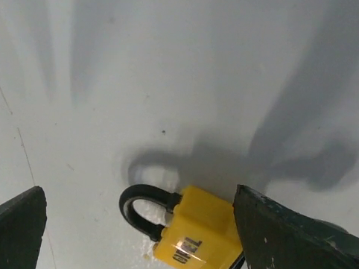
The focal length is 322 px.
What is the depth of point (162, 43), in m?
0.130
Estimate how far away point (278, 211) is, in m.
0.107
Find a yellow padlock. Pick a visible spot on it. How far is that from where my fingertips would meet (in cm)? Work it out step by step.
Where the fingertips would meet: at (139, 190), depth ≈ 14.9 cm
Yellow padlock: at (199, 235), depth ≈ 14.8 cm
Ahead = object depth - fingertip depth = 14.8 - 14.9 = -0.1 cm
Right of the fingertips ≈ 2.7 cm
Down from the fingertips ≈ 2.1 cm
Total distance = √(ahead² + right² + down²) = √((-0.1)² + 2.7² + 2.1²) = 3.4 cm
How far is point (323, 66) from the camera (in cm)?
11.9
